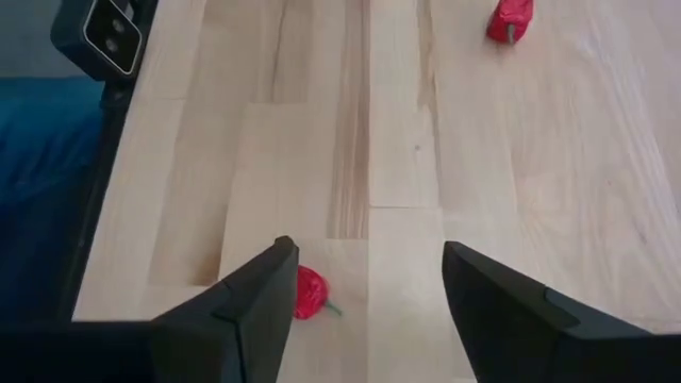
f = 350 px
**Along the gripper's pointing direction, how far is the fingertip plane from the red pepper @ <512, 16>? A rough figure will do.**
Approximately 17 centimetres.

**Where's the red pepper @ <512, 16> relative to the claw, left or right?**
right

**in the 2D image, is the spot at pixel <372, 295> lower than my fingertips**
Yes.

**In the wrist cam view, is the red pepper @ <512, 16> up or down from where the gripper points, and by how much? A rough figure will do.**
Jog 9 centimetres up.

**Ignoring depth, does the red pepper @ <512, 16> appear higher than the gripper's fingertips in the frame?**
Yes.

